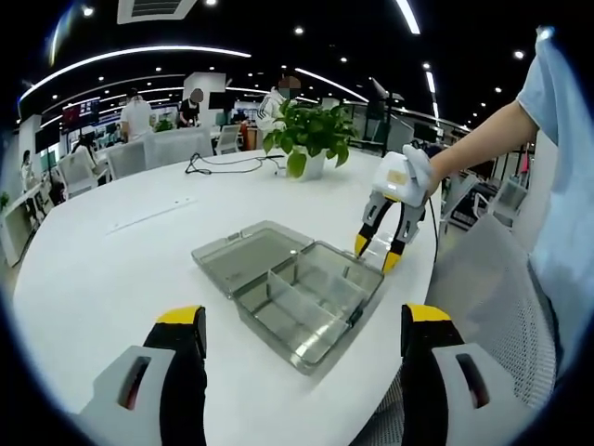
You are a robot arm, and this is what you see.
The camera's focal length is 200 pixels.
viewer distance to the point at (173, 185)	59 centimetres
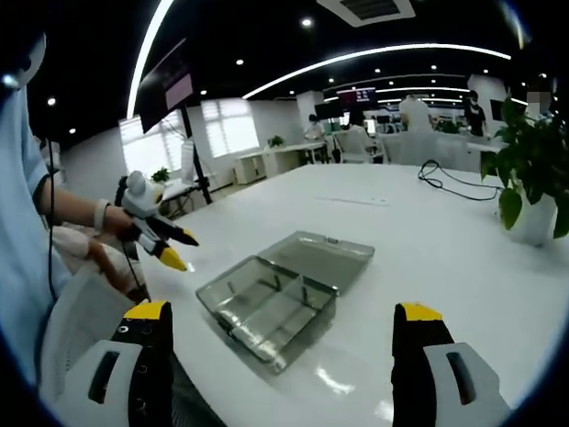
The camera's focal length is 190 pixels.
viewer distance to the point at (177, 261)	28 centimetres
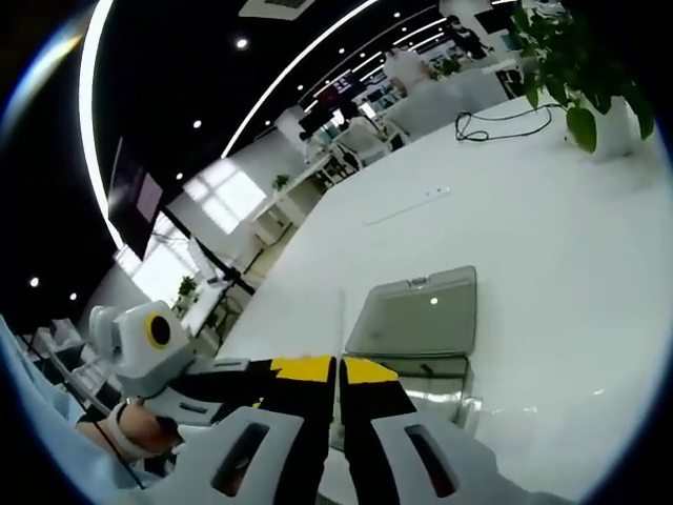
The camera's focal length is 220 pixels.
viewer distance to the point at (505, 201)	29 centimetres
